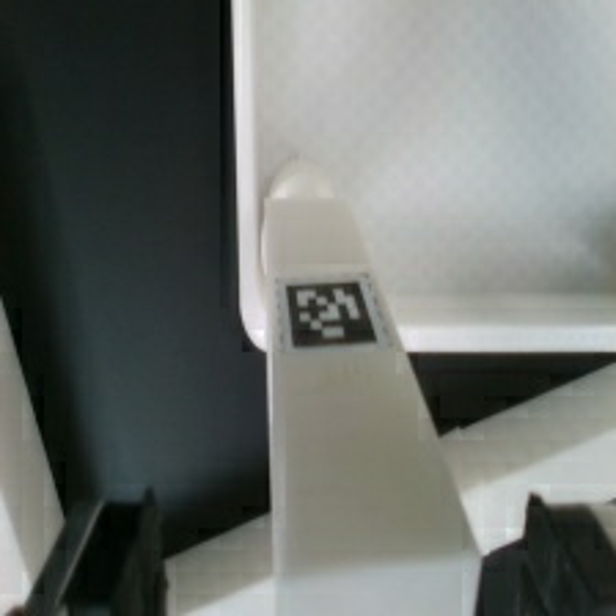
Find the distance between point (213, 75) and the camera. Answer in cm. A rough figure will do. Don't use digits. -> nineteen centimetres
Quick one: depth of point (97, 28)? Answer in cm. A rough figure will do. Don't use digits. -> nineteen centimetres
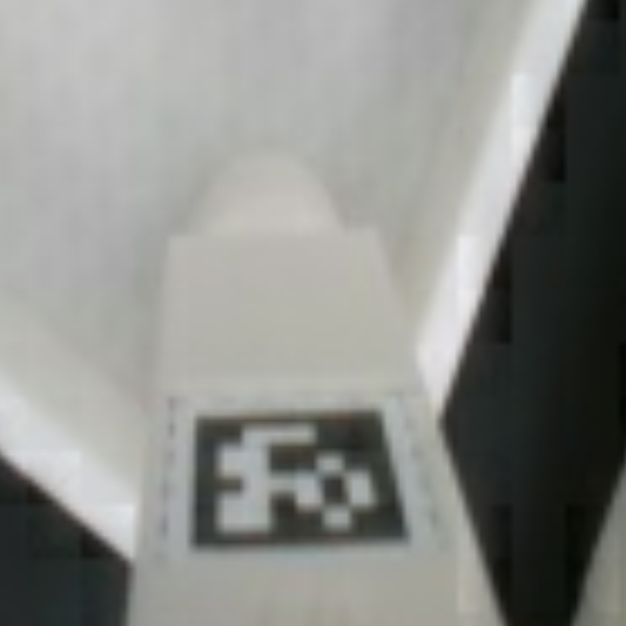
Find the distance between point (588, 292) and the camera. Answer in cm. A rough figure will do. Don't use digits. -> twenty centimetres
Quick one: depth of point (238, 111)? Answer in cm. A rough figure will do. Don't use digits. -> nineteen centimetres
